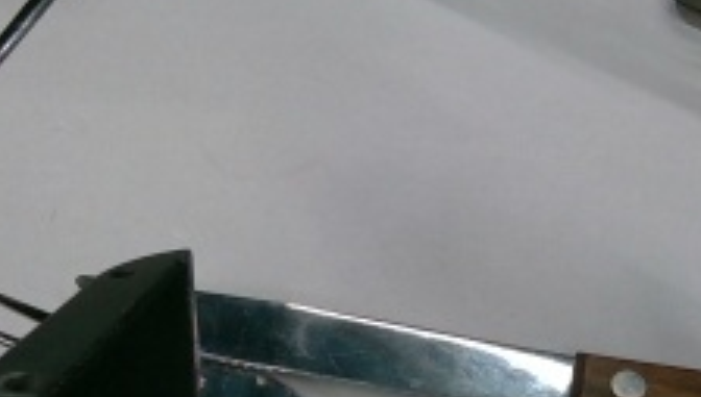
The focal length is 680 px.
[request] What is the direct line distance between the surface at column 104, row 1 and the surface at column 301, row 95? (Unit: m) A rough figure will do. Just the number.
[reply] 0.09
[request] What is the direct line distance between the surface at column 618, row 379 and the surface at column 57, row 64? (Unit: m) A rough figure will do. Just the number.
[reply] 0.18
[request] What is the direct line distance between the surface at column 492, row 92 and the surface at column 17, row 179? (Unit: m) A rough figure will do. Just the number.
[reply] 0.13
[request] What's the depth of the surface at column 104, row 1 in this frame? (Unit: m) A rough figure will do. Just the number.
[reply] 0.23
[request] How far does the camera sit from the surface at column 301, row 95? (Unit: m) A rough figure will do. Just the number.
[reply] 0.19
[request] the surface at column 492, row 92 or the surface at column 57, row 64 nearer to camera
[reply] surface at column 492, row 92
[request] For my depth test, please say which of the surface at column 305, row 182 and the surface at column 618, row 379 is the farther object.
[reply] surface at column 305, row 182
